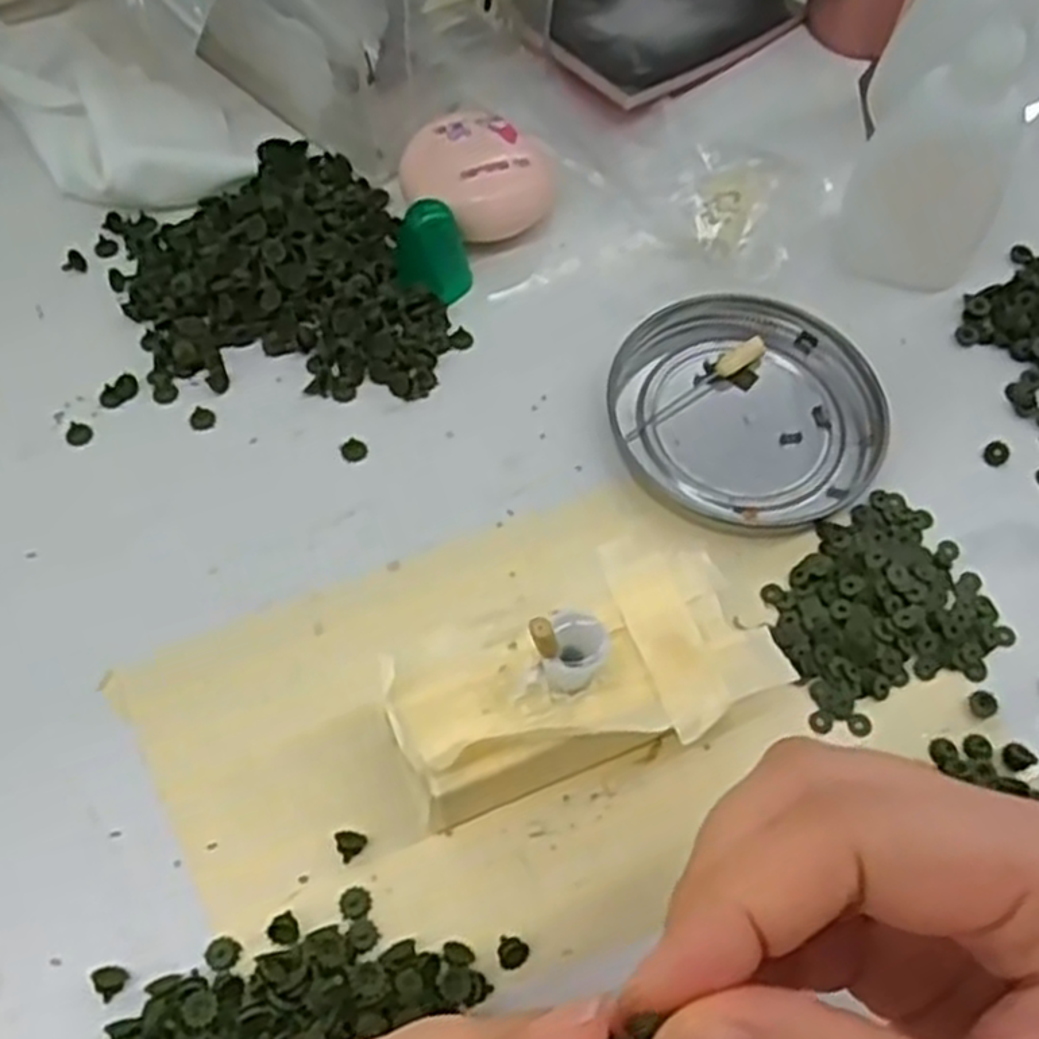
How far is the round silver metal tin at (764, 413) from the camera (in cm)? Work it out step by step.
Edge pixels: (607, 413), (890, 413)
Real size ≈ 8.3 cm
Apparent size = 890 - 607 = 283 px
Focal length ≈ 1050 px
Distance from the camera = focal length · real size / apparent size = 1050 · 8.3 / 283 = 30.8 cm
